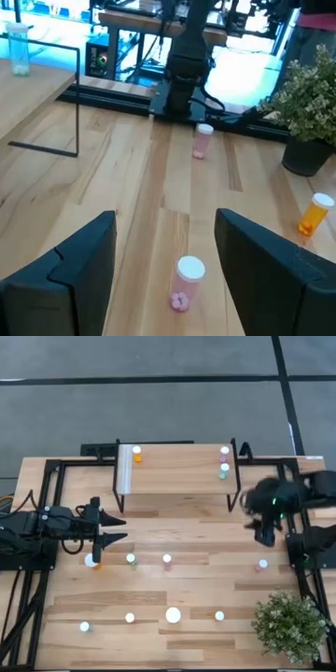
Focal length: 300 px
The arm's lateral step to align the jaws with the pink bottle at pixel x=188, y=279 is 3.7 centimeters to the right.
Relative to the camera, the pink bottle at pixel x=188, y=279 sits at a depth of 28.0 centimeters.
